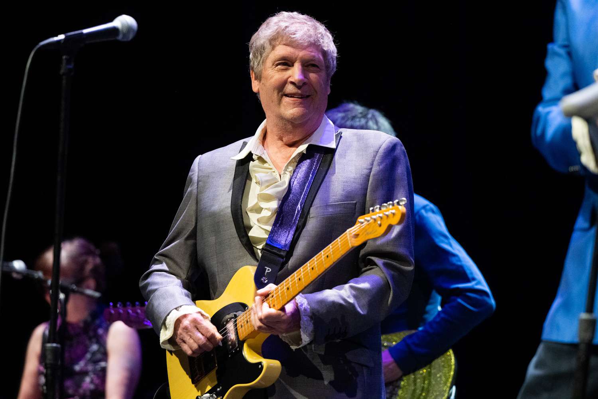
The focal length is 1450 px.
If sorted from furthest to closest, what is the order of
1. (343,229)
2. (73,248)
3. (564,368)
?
1. (73,248)
2. (343,229)
3. (564,368)

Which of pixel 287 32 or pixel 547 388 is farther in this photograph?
pixel 287 32

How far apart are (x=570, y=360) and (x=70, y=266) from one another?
671cm

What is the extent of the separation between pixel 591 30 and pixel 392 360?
401 centimetres

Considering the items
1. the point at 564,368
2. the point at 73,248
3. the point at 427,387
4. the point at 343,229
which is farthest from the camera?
the point at 73,248

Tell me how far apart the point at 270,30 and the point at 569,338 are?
2.77 meters

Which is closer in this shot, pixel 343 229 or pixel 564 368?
pixel 564 368

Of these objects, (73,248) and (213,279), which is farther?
(73,248)

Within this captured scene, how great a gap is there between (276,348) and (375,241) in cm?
53

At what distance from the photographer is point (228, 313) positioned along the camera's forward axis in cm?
535

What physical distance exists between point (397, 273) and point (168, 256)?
1338 mm

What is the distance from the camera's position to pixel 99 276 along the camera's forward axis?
10.0 meters

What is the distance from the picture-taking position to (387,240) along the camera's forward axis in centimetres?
514

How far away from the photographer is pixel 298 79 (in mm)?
5754

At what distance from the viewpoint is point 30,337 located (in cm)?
1002

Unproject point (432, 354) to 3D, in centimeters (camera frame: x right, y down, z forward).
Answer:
(69, 80, 751)

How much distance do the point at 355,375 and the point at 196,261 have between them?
1.38m

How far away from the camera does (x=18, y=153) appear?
11.1m

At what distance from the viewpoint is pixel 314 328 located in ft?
15.6

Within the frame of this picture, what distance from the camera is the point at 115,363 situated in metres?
9.19

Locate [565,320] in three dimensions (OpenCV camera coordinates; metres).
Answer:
(0.65, 0.29, 3.53)

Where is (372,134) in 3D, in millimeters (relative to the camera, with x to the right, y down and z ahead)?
(287, -253, 5680)

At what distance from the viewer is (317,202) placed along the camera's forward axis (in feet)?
17.7
